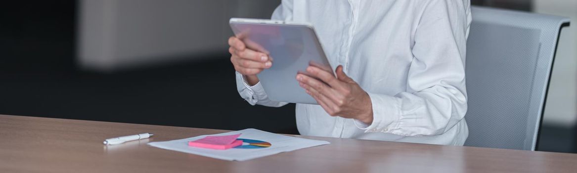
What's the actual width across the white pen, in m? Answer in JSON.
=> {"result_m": 0.01}
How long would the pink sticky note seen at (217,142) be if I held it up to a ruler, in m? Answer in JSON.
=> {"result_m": 0.10}
